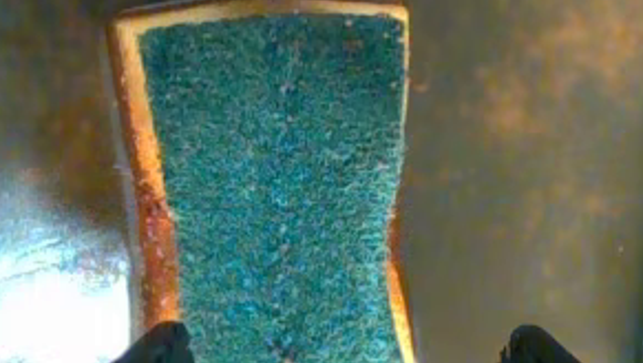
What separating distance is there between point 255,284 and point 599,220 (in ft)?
0.32

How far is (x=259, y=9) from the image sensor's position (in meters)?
0.12

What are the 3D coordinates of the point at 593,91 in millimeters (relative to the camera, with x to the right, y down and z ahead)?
(66, -22, 170)

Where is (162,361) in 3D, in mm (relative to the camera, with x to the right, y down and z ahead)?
(-18, 21, 86)

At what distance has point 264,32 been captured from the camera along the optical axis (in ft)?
0.39

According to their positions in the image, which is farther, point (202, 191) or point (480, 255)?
point (480, 255)

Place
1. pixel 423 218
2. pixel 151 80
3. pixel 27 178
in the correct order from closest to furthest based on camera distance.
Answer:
1. pixel 151 80
2. pixel 27 178
3. pixel 423 218

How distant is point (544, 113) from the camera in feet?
0.55

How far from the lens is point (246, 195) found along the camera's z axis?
12.4cm

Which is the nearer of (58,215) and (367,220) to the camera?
(367,220)

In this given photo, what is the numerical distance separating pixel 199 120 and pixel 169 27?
0.02 m

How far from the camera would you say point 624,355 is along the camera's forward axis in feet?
0.62

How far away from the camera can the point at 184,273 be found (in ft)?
0.41

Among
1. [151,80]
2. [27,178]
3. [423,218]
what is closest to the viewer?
[151,80]

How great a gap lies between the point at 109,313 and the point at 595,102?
0.12 metres

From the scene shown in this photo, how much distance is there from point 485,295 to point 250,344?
0.07m

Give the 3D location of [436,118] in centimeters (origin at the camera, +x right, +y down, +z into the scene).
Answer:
(2.6, -1.5, 16.3)

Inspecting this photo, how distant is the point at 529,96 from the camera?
0.546ft

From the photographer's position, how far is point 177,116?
121 millimetres

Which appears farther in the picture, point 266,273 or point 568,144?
point 568,144

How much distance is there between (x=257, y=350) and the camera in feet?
0.42

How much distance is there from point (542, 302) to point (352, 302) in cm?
7.3
